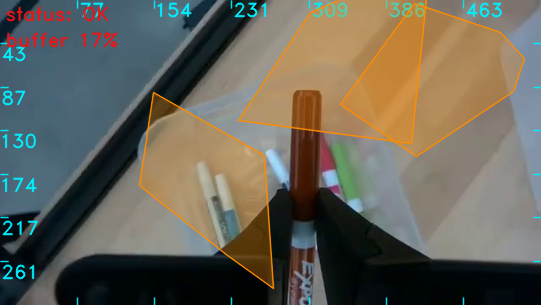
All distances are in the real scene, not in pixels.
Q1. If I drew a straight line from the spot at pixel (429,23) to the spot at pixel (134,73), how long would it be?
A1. The spot at pixel (134,73) lies at a distance from the spot at pixel (429,23) of about 28.4 cm.

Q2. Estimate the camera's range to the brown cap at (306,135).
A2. In camera coordinates, the brown cap at (306,135) has a depth of 9.3 cm.

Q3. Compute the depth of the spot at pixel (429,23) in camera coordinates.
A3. The z-distance from the camera to the spot at pixel (429,23) is 25.0 cm.

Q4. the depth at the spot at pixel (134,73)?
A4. The spot at pixel (134,73) appears at a camera distance of 26.7 cm.

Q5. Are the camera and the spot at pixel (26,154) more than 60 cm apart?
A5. No.

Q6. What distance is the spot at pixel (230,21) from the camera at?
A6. Along the camera's viewing axis, the spot at pixel (230,21) is 24.5 cm out.

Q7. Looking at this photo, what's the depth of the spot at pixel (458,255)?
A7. Measured from the camera, the spot at pixel (458,255) is 22.2 cm away.

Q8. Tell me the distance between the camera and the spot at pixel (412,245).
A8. Relative to the camera, the spot at pixel (412,245) sits at a depth of 22.4 cm.

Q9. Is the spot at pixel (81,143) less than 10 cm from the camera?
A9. No.

